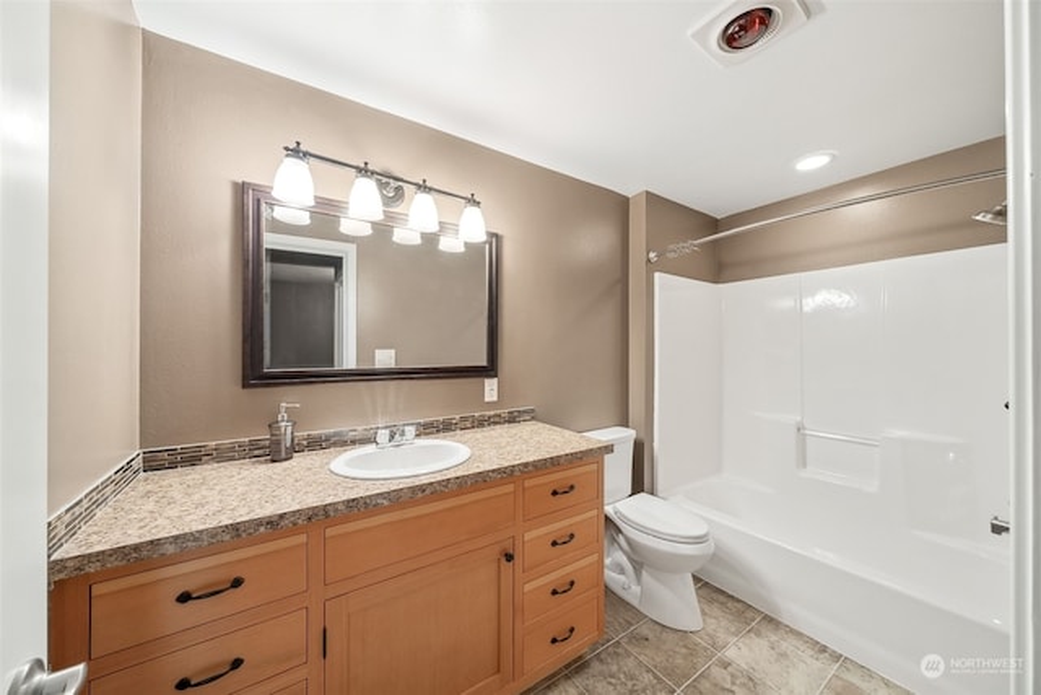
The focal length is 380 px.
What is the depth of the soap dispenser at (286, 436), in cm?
127.8
